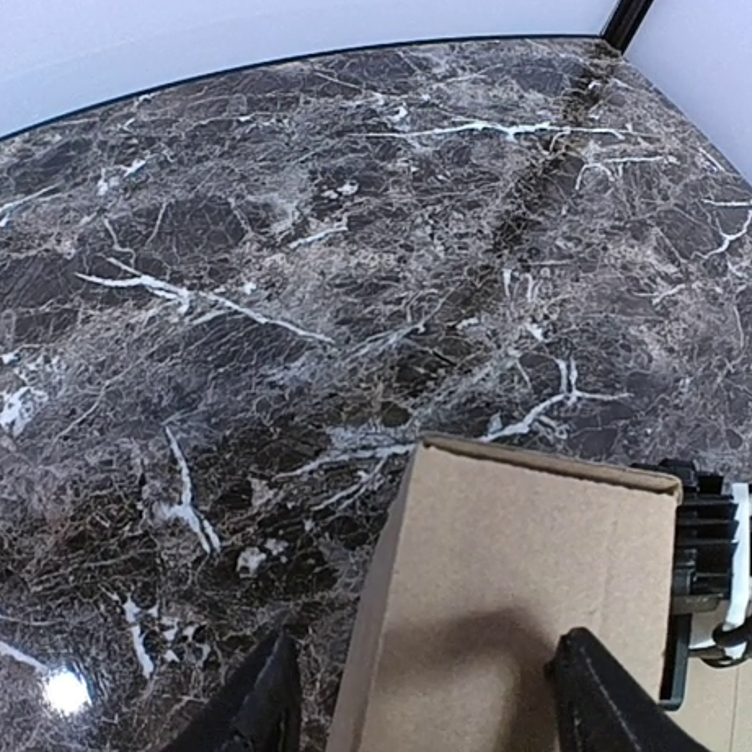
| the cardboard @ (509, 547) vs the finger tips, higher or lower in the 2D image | higher |
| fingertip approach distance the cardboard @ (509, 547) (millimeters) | 24 |
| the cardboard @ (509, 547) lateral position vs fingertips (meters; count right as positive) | 0.016 |
